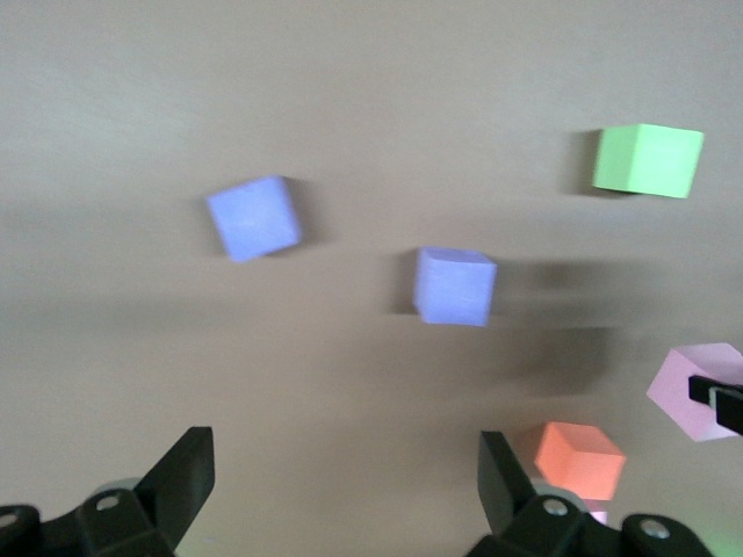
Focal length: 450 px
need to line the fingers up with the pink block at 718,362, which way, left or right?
Right
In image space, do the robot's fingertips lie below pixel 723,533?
No
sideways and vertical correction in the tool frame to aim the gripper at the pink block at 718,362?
Right: 12.1 inches, then down: 1.0 inches
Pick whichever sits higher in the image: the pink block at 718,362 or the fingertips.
The pink block at 718,362
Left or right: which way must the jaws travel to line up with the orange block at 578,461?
Right
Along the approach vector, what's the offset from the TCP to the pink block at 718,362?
8.7 inches
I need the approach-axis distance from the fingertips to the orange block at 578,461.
11.9 inches
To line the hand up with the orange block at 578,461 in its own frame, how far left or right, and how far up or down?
Right: 9.0 inches, then down: 6.1 inches
